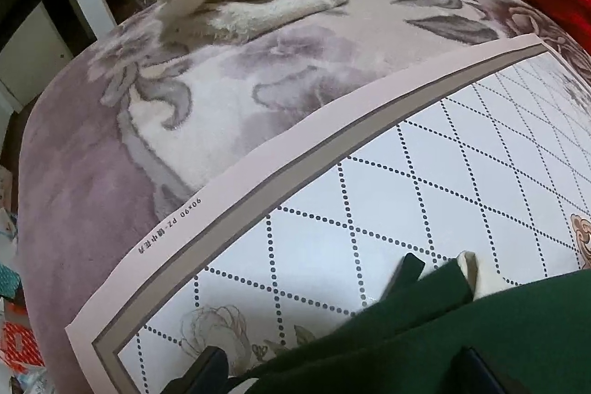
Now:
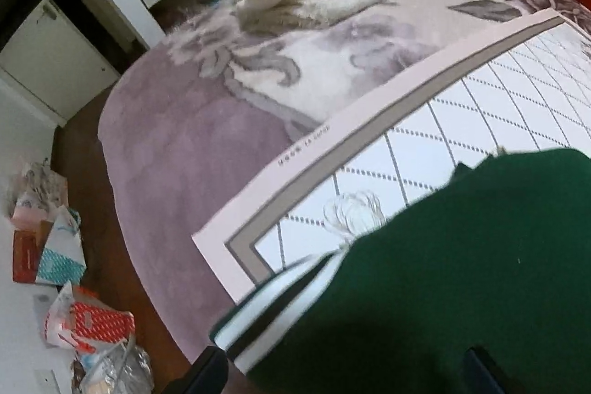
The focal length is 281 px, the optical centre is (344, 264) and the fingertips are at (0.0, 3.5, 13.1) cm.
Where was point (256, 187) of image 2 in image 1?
[116, 280]
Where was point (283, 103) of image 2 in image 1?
[160, 155]
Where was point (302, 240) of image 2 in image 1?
[160, 358]
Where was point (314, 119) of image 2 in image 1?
[187, 185]
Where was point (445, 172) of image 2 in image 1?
[341, 280]
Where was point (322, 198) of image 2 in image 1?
[180, 309]
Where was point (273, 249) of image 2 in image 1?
[134, 362]
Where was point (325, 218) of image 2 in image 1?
[182, 337]
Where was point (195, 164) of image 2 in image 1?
[70, 231]
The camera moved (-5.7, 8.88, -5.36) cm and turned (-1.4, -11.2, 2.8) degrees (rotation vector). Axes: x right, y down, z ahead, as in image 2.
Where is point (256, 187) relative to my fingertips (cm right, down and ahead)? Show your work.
In image 1: (116, 280)
Lens distortion: too large to triangulate
Depth by eye ≈ 25.1 cm
Right of the camera ≈ -8.3 cm
Down from the camera ≈ -7.4 cm
Offset = (right, down, depth) - fingertips = (-8.3, -7.4, 25.1) - (0.0, 3.5, 13.1) = (-8.3, -10.9, 12.0) cm
Is that point where the fingertips would close? no
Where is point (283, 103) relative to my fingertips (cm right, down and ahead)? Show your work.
In image 1: (160, 155)
Lens distortion: too large to triangulate
Depth by eye ≈ 27.3 cm
Right of the camera ≈ -6.8 cm
Down from the camera ≈ -18.2 cm
Offset = (right, down, depth) - fingertips = (-6.8, -18.2, 27.3) - (0.0, 3.5, 13.1) = (-6.8, -21.7, 14.2) cm
Is that point where the fingertips would close? no
